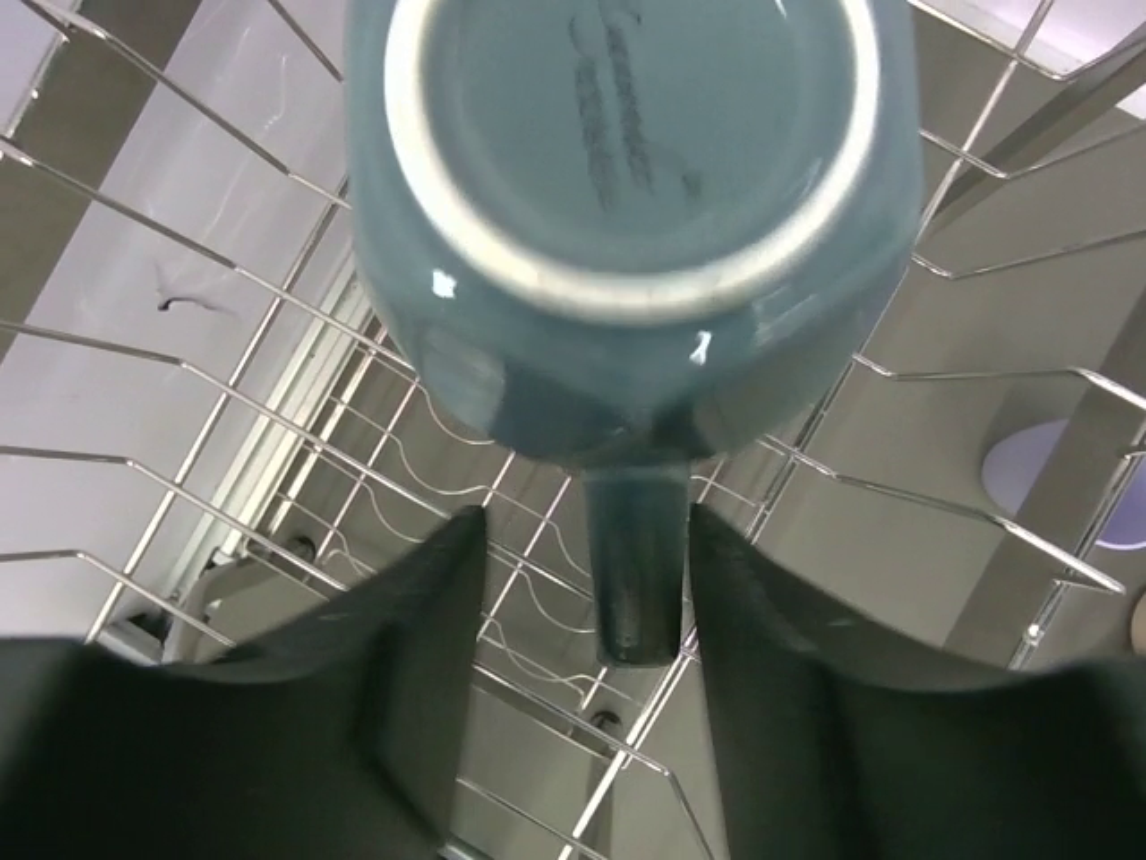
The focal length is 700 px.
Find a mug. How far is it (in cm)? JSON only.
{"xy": [638, 210], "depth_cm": 9.3}
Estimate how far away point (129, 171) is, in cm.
34.8
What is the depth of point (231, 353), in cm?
50.8
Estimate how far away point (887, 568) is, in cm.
50.2
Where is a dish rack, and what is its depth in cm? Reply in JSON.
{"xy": [224, 447], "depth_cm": 52.7}
